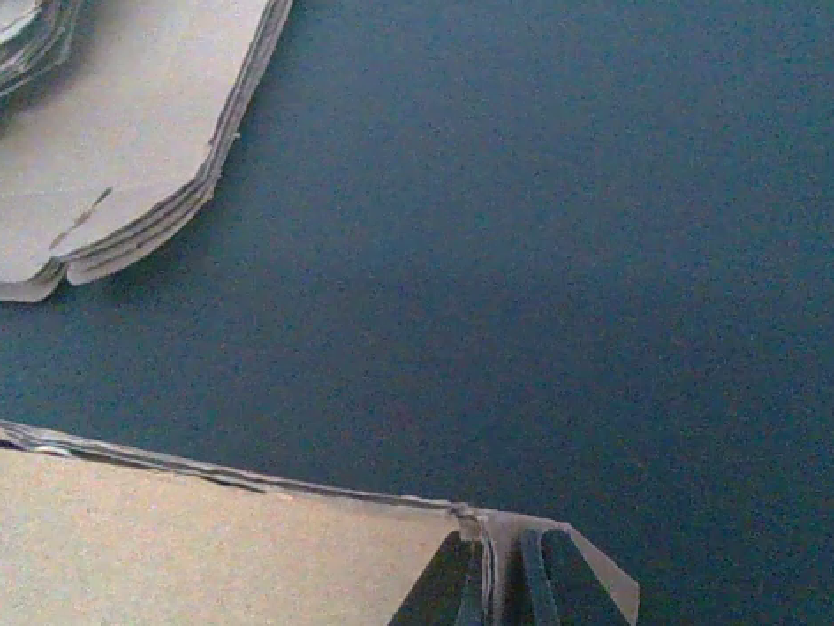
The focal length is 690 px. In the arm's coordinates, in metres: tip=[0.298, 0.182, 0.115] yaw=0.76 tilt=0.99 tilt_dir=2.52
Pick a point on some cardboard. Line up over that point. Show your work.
Cardboard: pixel (129, 598)
Going straight down, the gripper lands at: (509, 568)
Error right in the image ≈ -0.074 m
Error up in the image ≈ 0.000 m
Image right, in the arm's axes = (cos(yaw), sin(yaw)) = (cos(0.76), sin(0.76)) = (0.725, 0.689)
Image up, in the arm's axes = (-sin(yaw), cos(yaw)) = (-0.689, 0.725)
Move = error right * image right + error up * image up = -0.074 * (0.725, 0.689) + 0.000 * (-0.689, 0.725) = (-0.054, -0.051) m
New position = tip + move = (0.298, 0.182) + (-0.054, -0.051) = (0.244, 0.131) m
Length of the move = sqrt((-0.054)^2 + (-0.051)^2) = 0.074 m
Lined up before moving (within 0.02 m)? 0.074 >= 0.02, so no
